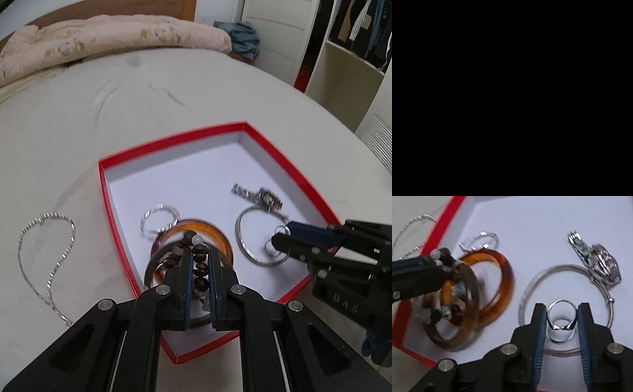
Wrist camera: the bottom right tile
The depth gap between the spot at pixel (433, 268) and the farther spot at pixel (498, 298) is 28 millimeters.
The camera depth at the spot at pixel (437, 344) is 165 millimeters.
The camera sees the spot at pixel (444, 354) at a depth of 172 millimeters.
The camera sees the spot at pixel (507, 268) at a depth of 175 millimeters.
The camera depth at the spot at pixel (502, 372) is 75 millimeters.
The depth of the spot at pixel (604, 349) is 78 millimeters.
